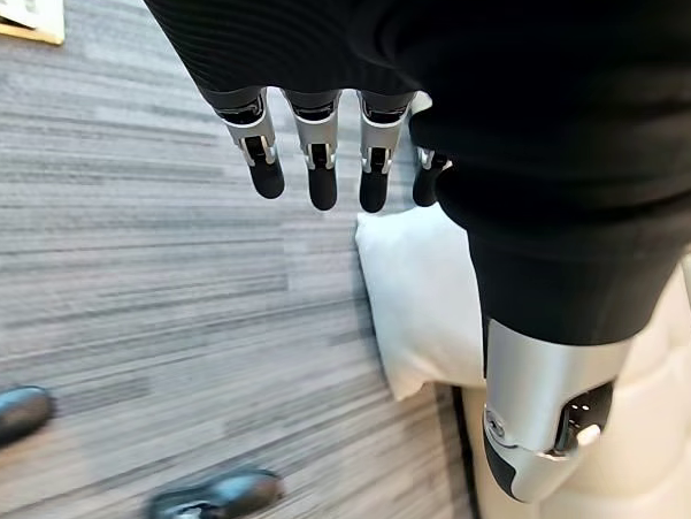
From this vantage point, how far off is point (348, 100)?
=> Close to 0.817 m.
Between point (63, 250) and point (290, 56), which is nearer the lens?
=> Point (290, 56) is closest.
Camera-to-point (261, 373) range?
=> About 0.615 m from the camera.
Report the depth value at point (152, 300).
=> That's 0.541 m.
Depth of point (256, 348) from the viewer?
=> That's 0.618 m.
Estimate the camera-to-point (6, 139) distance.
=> Somewhere near 0.474 m.
